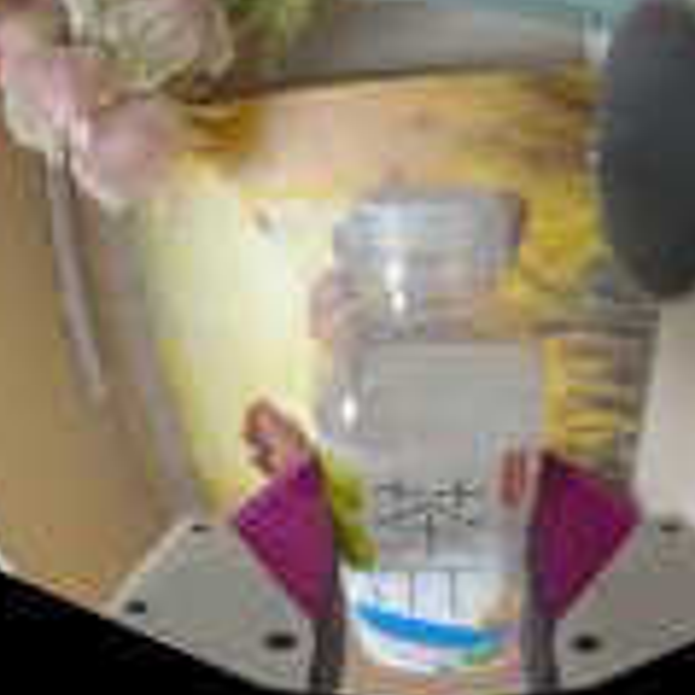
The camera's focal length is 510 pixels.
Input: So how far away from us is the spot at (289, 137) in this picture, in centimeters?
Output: 31.8 cm.
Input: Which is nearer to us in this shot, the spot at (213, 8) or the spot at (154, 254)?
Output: The spot at (213, 8).
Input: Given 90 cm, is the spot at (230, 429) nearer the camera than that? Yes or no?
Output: Yes.
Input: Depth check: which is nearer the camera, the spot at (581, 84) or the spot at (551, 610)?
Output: The spot at (551, 610).
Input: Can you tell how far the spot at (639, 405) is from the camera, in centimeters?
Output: 32.7 cm.
